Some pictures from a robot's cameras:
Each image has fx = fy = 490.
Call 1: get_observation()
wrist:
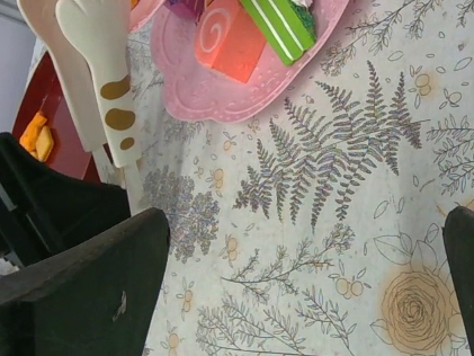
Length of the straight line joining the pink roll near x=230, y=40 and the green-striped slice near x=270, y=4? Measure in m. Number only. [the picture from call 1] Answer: 0.04
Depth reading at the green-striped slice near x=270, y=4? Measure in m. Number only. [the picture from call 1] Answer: 0.32
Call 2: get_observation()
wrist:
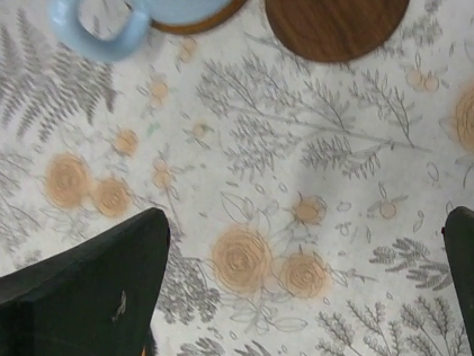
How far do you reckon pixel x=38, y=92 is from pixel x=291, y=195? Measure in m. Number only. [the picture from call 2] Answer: 0.21
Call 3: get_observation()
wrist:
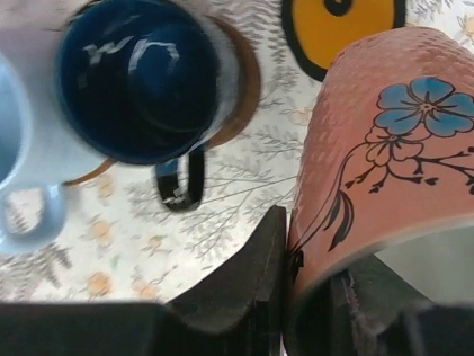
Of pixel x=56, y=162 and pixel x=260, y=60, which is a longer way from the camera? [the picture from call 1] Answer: pixel x=56, y=162
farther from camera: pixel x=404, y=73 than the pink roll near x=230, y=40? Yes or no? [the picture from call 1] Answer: No
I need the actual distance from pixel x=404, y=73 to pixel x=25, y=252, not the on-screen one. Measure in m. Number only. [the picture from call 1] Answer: 0.26
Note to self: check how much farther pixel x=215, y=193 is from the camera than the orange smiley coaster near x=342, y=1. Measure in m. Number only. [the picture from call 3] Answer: 0.05
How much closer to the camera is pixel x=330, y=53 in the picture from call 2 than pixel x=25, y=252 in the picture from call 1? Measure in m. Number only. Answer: 0.06
